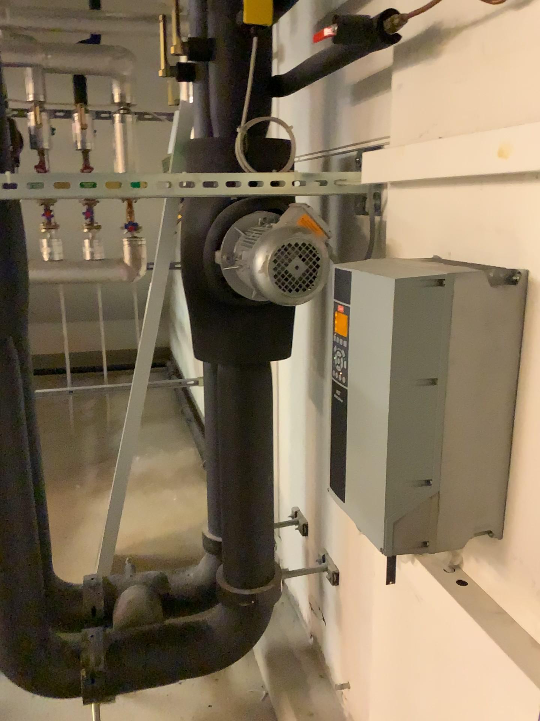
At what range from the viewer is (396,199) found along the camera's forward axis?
115 cm

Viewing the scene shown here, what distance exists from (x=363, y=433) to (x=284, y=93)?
0.91 meters

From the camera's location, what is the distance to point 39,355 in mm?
3807

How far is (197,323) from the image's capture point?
1499 mm

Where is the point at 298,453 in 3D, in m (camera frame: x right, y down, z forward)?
(0.10, 0.35, 2.08)

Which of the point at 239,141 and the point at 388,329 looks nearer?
the point at 388,329

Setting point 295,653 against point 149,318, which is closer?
point 295,653

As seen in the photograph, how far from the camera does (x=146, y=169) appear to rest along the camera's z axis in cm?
385

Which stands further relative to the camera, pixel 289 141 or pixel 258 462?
pixel 289 141

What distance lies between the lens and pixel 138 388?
92.4 inches

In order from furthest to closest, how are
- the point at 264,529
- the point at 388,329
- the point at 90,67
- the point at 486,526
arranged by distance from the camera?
the point at 90,67 → the point at 264,529 → the point at 486,526 → the point at 388,329

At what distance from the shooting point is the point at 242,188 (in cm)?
133

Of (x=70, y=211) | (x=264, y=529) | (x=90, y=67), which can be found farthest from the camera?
(x=70, y=211)

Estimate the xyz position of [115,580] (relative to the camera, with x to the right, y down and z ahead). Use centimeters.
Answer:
(-51, 76, 199)

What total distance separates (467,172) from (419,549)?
0.55 m

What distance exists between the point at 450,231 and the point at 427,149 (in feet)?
0.45

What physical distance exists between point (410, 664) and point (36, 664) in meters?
0.99

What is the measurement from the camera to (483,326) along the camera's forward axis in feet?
2.74

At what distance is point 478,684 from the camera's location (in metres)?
1.01

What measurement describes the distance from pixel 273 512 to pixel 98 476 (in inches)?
70.1

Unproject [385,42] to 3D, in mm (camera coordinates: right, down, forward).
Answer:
(189, -503, 973)

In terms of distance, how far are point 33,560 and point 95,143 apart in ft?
9.23

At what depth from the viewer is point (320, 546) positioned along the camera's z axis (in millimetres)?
1971
